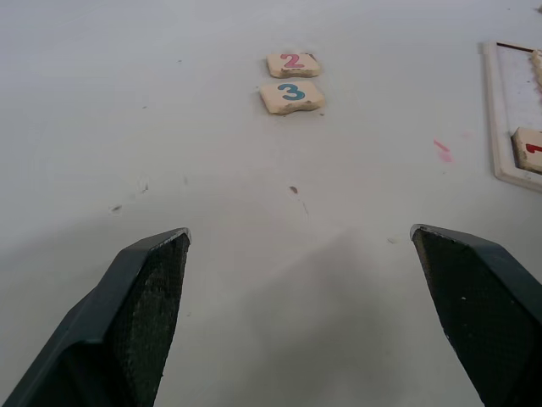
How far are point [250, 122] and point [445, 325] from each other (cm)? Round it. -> 14cm
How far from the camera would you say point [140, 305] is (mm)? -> 65mm
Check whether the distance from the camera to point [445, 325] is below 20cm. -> yes
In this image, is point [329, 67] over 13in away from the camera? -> no
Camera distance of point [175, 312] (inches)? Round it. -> 3in
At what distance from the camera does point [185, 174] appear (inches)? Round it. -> 6in
